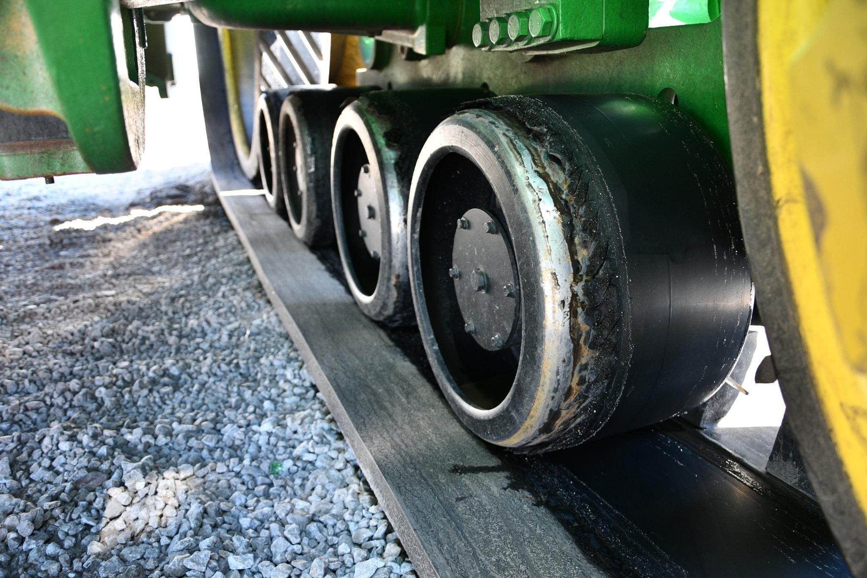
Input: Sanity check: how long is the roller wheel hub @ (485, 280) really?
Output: About 173mm
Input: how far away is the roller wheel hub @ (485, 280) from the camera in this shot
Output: About 1129mm
